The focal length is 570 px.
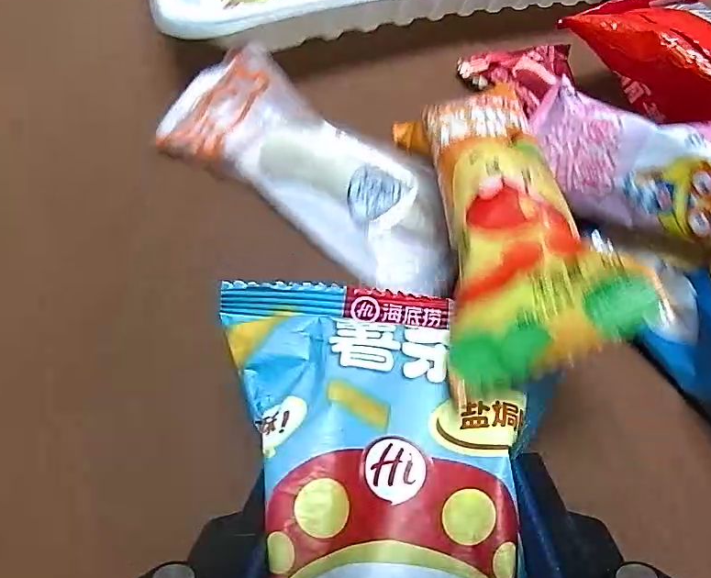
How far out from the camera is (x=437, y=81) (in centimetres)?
21.7

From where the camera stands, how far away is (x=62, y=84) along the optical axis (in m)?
0.222

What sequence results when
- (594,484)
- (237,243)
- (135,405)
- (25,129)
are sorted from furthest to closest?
(25,129)
(237,243)
(135,405)
(594,484)

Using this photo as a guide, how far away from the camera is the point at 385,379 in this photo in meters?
0.099

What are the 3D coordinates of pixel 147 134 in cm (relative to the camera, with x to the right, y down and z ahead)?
(-8.2, -6.1, 20.7)

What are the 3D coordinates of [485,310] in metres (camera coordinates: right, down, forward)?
(0.023, 0.004, 0.099)

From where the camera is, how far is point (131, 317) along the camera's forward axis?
0.547 feet

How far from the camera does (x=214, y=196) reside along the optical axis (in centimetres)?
19.0

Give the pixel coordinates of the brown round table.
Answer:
[8,307]

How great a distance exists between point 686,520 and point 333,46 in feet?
0.709

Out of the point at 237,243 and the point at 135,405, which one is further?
the point at 237,243

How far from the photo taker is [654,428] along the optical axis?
13.8 centimetres

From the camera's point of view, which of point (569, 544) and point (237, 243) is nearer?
point (569, 544)

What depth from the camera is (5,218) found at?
18.5cm

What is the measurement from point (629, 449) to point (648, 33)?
135 mm

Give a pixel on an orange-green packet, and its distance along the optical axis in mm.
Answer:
(531,261), 101 mm

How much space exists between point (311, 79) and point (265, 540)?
17.8 centimetres

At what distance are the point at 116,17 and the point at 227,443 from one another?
225 millimetres

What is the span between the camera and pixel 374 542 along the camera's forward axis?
0.082 m

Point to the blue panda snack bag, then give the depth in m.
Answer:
[394,518], 0.084 m
